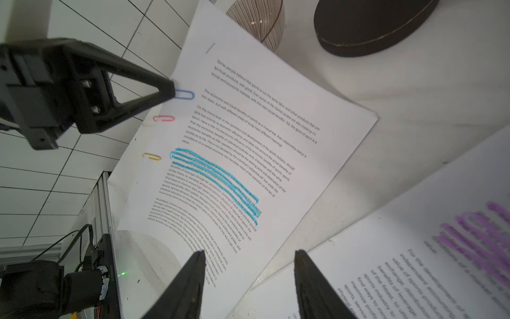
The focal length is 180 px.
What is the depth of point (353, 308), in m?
0.153
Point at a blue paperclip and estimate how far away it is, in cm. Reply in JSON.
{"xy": [185, 91], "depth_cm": 19.7}
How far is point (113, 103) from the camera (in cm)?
16.8
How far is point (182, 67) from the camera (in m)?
0.188
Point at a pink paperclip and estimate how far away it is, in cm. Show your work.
Position in the image: (170, 118)
Edge pixels: (153, 118), (174, 118)
Span in pixels = 174 - 153 = 21 px
True span ≈ 2.5 cm
Distance from the camera = focal length · true span / span in pixels = 180 · 2.5 / 21 = 21.4 cm
